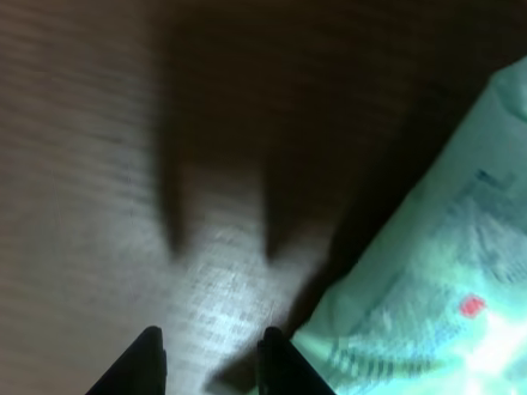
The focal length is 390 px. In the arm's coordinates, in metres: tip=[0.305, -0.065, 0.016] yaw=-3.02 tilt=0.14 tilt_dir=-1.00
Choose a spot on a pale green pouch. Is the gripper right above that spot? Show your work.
Pale green pouch: pixel (442, 338)
Spot straight below the gripper: (209, 294)
Offset right in the image ≈ 0.061 m
Offset up in the image ≈ 0.002 m
Image right, in the arm's axes = (cos(yaw), sin(yaw)) = (cos(-3.02), sin(-3.02)) = (-0.993, -0.121)
Image up, in the arm's axes = (-sin(yaw), cos(yaw)) = (0.121, -0.993)
Move = offset right * image right + offset up * image up = 0.061 * (-0.993, -0.121) + 0.002 * (0.121, -0.993) = (-0.060, -0.009) m
Goal = tip + move = (0.305, -0.065) + (-0.060, -0.009) = (0.245, -0.074) m
Length of the move = sqrt((-0.060)^2 + (-0.009)^2) = 0.061 m
Lined up (within 0.02 m)? 0.061 >= 0.02, so no
